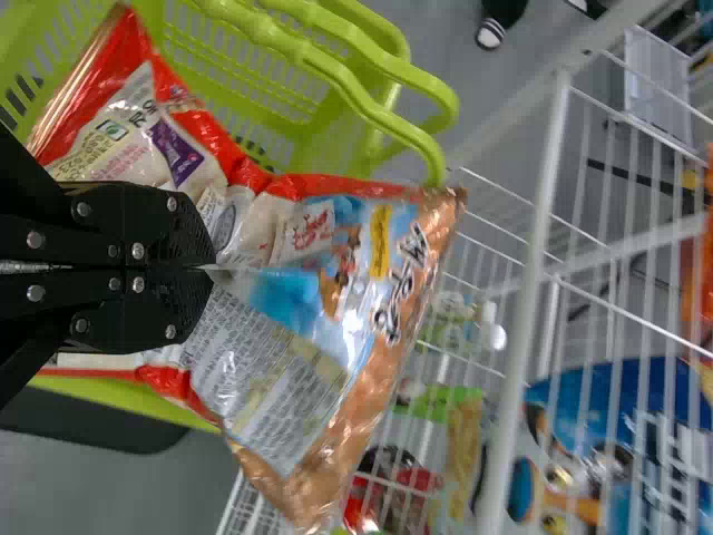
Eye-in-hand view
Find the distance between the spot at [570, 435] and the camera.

Approximately 396 mm.

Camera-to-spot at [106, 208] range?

Roughly 120 mm from the viewpoint.

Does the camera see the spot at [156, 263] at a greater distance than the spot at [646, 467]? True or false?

false

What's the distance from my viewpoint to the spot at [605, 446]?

The camera is 373 mm from the spot at [605, 446].

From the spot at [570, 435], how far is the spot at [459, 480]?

About 130 mm, straight-line.

